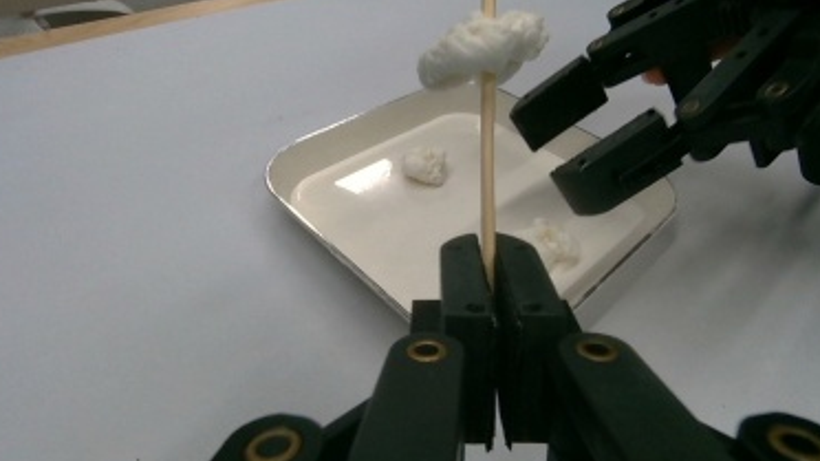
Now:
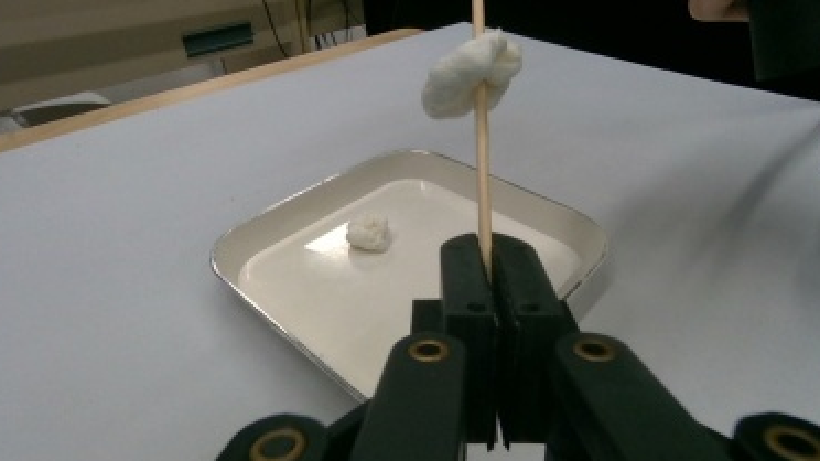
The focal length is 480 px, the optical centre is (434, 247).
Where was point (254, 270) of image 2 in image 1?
[306, 192]
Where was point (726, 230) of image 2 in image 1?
[795, 196]
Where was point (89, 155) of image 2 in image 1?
[130, 60]
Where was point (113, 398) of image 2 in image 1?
[170, 306]
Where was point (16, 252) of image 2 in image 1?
[63, 153]
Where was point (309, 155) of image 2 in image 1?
[359, 79]
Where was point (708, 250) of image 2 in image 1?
[776, 215]
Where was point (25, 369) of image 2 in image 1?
[81, 270]
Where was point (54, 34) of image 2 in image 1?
out of view
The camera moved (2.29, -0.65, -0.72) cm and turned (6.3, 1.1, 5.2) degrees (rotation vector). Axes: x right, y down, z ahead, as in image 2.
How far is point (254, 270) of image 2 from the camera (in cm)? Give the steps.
In image 1: (306, 192)
Lens distortion: small
With the camera's turn undone = (306, 192) rotated by (-6.3, -1.1, -5.2) degrees = (295, 257)
Disparity in x = 295 - 254 = 41 px
Pixels from centre = 295 - 434 = -139 px
Depth = (focal length * move right - pixels from centre * move ahead) / disparity = (480 * 2.29 - (-139) * (-0.72)) / 41 = (1099.2 - 100.08) / 41 = 999.12 / 41 = 24.4 cm
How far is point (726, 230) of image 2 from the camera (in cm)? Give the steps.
In image 1: (795, 196)
Lens distortion: small
With the camera's turn undone = (795, 196) rotated by (-6.3, -1.1, -5.2) degrees = (774, 218)
Disparity in x = 774 - 726 = 48 px
Pixels from centre = 774 - 434 = 340 px
Depth = (focal length * move right - pixels from centre * move ahead) / disparity = (480 * 2.29 - 340 * (-0.72)) / 48 = (1099.2 - (-244.8)) / 48 = 1344 / 48 = 28.0 cm
